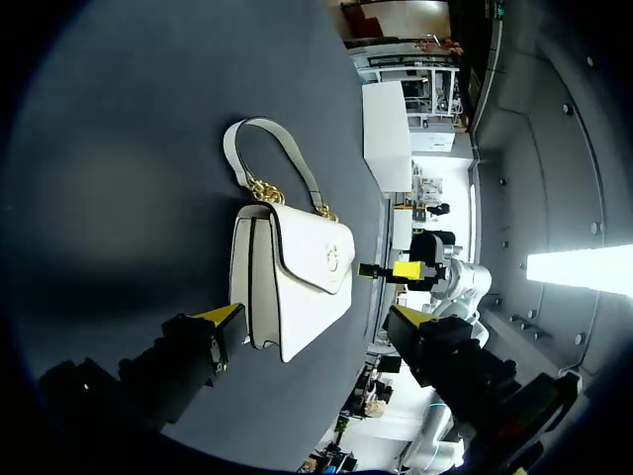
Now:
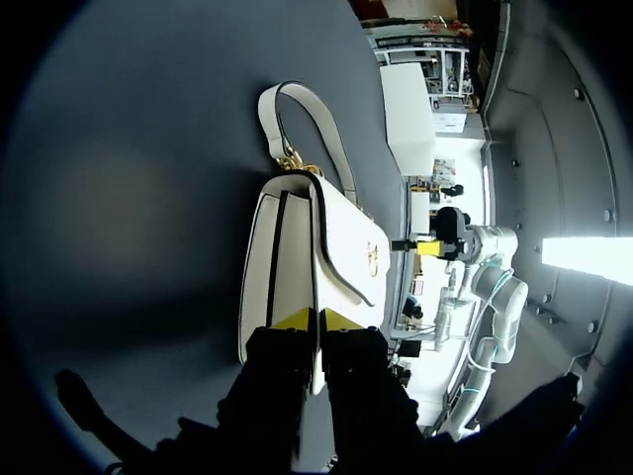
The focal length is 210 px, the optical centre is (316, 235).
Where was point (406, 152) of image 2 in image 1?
[385, 169]
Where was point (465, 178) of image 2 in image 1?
[451, 197]
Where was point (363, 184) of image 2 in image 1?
[332, 195]
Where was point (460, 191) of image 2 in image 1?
[446, 210]
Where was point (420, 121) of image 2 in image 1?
[397, 137]
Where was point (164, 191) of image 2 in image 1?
[150, 183]
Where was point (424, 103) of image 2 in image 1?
[402, 120]
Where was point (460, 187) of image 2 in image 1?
[446, 206]
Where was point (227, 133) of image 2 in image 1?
[202, 143]
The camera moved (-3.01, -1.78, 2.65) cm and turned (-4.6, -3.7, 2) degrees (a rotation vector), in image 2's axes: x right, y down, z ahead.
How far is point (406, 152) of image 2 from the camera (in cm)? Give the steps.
Match in image 1: (385, 169)
Lens distortion: too large to triangulate
Depth ≈ 57.8 cm
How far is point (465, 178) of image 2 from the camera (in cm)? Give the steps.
Match in image 1: (451, 197)
Lens distortion: too large to triangulate
Depth ≈ 433.6 cm
